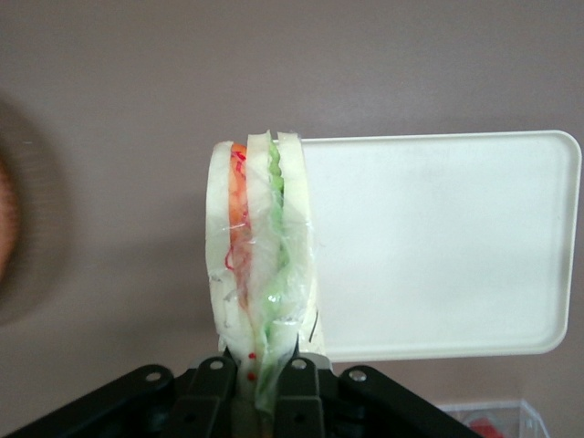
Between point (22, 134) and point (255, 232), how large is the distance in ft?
1.308

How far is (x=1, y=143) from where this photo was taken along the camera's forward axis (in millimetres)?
399

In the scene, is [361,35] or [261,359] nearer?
[261,359]

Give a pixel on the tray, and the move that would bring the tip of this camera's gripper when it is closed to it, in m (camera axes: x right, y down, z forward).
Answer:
[446, 245], offset (0.194, -0.026, 0.258)

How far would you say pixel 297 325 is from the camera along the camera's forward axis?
0.430 feet

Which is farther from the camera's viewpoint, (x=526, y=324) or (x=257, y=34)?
(x=526, y=324)

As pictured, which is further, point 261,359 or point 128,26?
point 128,26

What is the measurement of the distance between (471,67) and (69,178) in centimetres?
47.3

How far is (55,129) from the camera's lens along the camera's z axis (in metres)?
0.398

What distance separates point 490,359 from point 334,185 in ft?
0.975

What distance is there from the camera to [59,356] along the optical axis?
43.9cm

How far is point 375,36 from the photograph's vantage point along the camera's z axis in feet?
1.272

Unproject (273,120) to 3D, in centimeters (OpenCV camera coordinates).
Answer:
(-2.4, -11.6, 40.0)

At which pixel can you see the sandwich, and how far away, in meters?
(259, 265), 0.138 meters

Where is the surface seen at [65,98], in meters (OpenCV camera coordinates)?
(-0.257, -0.141, 0.394)

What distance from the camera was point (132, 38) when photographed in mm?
386

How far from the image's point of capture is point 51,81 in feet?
1.284

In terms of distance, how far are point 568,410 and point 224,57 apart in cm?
60.6

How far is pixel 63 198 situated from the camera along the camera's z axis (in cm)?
40.9
